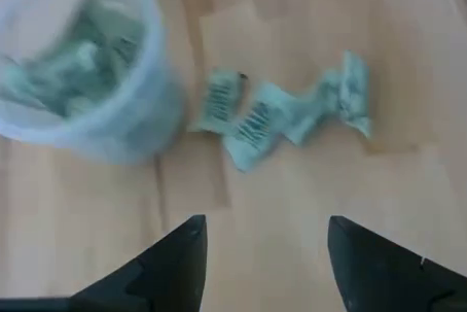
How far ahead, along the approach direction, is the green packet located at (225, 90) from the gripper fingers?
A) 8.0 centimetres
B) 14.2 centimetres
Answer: B)
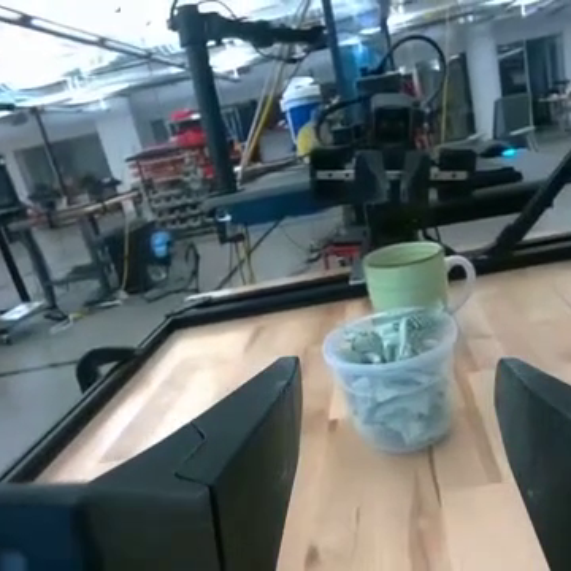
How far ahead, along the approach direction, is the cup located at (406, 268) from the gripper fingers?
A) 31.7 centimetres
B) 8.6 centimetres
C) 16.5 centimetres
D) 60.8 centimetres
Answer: A)
